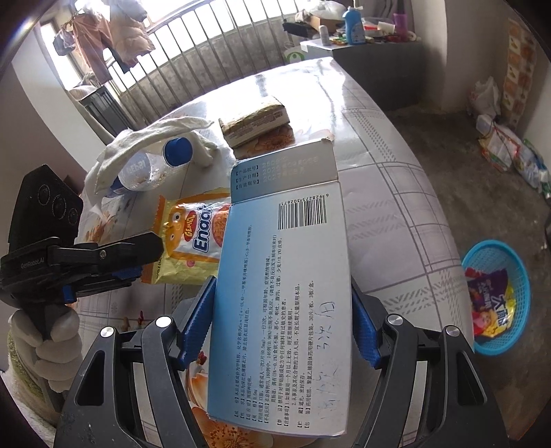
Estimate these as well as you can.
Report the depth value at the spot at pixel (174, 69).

1503 millimeters

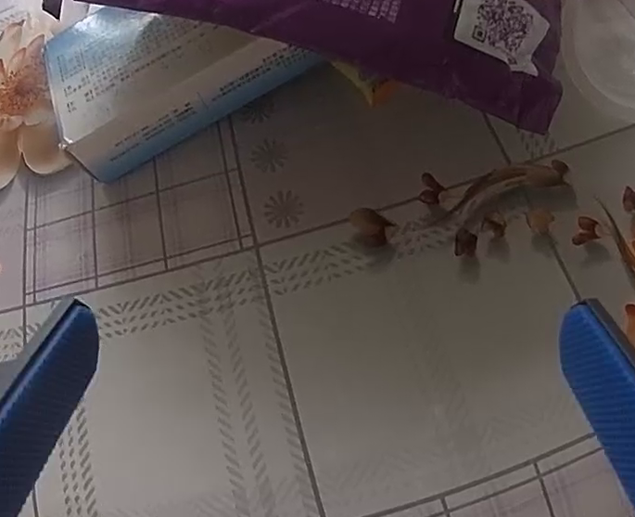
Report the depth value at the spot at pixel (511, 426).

165 millimeters

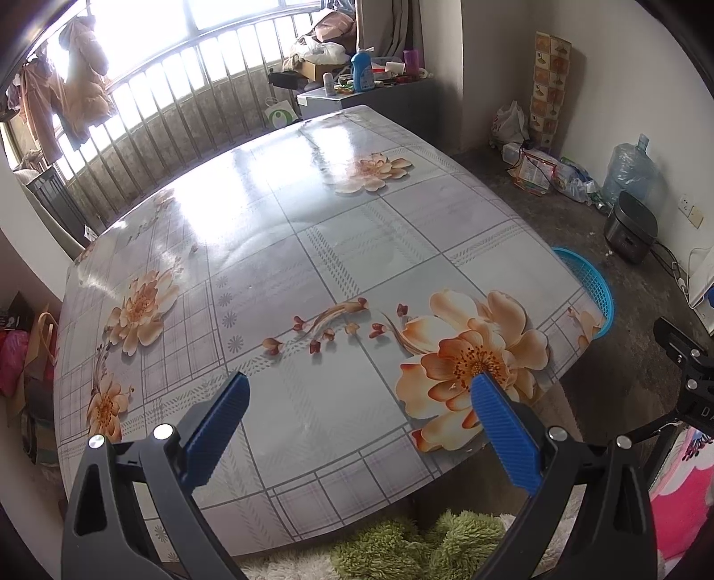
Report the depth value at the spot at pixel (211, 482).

135 millimeters

